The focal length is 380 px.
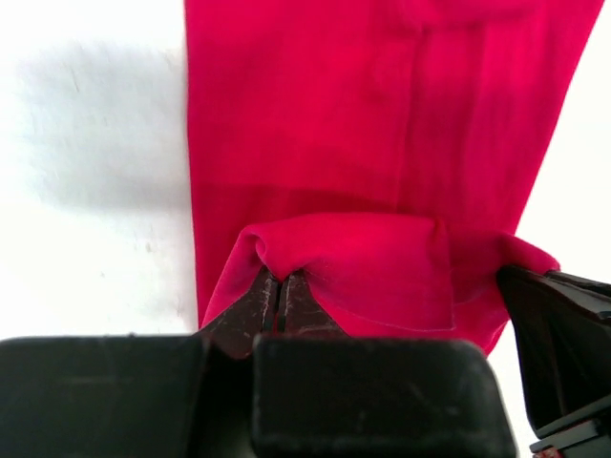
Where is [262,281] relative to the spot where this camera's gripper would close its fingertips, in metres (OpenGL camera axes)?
(-0.007, 0.001, 0.025)

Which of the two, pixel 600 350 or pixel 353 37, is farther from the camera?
pixel 353 37

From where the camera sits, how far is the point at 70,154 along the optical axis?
18.5cm

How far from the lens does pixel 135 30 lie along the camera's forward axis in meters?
0.170

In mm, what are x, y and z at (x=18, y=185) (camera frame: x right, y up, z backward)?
(-141, 24, -186)

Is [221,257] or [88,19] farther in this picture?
[221,257]

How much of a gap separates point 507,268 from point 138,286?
0.663 ft

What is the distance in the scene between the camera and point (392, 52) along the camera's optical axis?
7.45 inches

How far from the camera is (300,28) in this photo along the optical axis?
17.8 cm

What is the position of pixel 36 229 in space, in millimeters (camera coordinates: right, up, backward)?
(-138, 2, -196)

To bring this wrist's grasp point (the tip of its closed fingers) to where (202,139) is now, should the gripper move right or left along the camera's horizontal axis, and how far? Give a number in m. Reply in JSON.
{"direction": "left", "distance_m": 0.043}

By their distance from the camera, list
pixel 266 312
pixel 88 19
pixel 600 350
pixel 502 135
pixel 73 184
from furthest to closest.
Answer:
pixel 502 135, pixel 73 184, pixel 88 19, pixel 600 350, pixel 266 312

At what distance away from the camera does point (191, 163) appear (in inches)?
7.67

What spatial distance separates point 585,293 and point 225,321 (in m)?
0.148

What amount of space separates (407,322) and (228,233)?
10.7 cm

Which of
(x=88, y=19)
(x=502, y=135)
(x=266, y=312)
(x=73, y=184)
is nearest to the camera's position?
(x=266, y=312)

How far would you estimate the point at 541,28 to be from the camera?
199mm

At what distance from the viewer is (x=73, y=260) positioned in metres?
0.205

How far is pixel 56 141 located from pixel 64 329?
111 mm

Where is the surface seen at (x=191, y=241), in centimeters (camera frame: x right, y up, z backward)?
(-6.1, -0.5, -21.4)

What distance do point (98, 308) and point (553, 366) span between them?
0.763ft

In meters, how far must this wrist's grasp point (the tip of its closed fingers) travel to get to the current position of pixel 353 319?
0.054

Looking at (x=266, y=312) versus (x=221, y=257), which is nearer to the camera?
(x=266, y=312)

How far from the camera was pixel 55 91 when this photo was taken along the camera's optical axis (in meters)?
0.174

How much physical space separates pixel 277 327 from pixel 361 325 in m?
0.105

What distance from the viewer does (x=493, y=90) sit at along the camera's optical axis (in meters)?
0.205

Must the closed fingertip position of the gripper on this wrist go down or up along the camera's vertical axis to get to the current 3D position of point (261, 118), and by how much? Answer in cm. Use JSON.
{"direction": "up", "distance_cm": 7.5}
